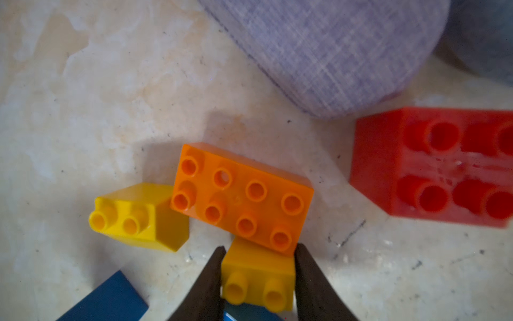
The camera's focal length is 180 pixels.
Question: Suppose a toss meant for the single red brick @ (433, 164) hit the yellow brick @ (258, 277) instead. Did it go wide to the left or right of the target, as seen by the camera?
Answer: left

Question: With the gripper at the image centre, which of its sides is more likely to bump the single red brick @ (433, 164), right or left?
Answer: right

